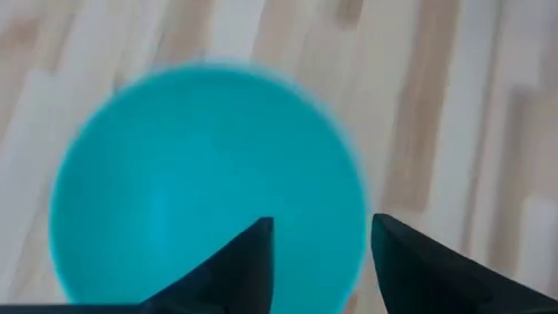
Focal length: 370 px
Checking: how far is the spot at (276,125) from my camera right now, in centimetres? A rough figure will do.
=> The depth is 20 centimetres.
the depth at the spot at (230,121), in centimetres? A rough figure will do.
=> Roughly 20 centimetres.
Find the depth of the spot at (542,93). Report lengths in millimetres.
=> 338 millimetres from the camera.
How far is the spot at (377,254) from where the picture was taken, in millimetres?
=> I'd say 98 millimetres.
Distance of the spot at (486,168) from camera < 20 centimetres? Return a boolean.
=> False
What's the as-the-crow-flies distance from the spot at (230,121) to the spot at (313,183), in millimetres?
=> Around 57 millimetres, point to point.
